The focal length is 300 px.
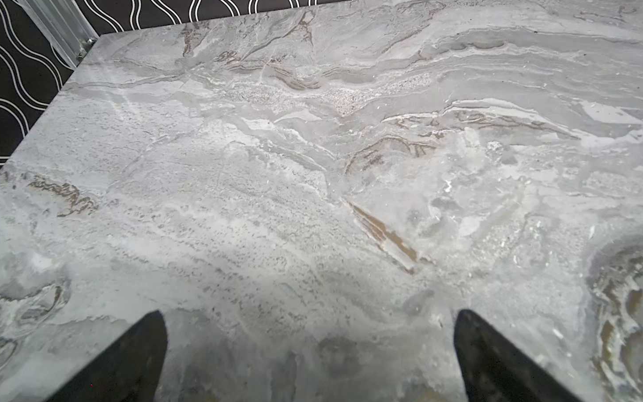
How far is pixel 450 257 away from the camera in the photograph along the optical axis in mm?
166

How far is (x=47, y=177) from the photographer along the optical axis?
0.718 feet

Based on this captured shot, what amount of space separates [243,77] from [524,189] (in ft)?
0.78

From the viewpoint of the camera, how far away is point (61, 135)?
0.24m

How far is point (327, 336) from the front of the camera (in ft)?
0.49

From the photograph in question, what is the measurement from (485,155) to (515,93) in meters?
0.07

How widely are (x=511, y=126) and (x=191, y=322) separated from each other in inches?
9.30

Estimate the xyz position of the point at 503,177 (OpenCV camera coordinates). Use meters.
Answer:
(0.115, -0.015, 0.190)

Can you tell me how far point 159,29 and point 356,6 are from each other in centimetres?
24.2

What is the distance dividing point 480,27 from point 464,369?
30.6 cm

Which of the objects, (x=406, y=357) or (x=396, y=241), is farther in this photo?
(x=396, y=241)

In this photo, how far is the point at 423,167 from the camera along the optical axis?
7.80 inches

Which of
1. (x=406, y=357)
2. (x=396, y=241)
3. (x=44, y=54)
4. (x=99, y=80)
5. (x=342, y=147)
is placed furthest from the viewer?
(x=44, y=54)

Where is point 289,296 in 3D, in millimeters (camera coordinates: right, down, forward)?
(-17, 46, 161)

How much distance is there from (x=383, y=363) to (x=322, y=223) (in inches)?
2.90

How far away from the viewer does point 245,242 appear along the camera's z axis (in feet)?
0.59

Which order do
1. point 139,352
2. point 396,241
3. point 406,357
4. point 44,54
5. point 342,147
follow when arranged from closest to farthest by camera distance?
point 139,352 < point 406,357 < point 396,241 < point 342,147 < point 44,54

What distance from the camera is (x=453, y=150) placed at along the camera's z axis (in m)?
0.20

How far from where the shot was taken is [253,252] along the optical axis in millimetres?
175

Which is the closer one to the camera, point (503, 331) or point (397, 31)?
point (503, 331)

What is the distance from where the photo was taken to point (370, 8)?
0.32m

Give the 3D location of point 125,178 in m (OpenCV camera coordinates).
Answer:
(-0.144, -0.016, 0.212)
